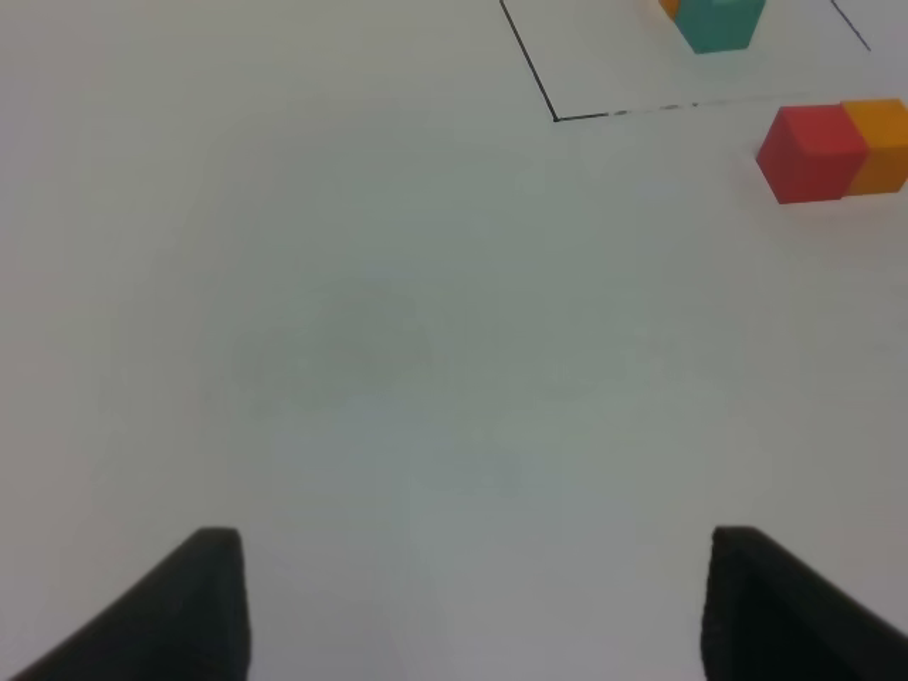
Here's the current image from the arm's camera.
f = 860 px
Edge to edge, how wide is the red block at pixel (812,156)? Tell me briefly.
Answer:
roughly 2.4 in
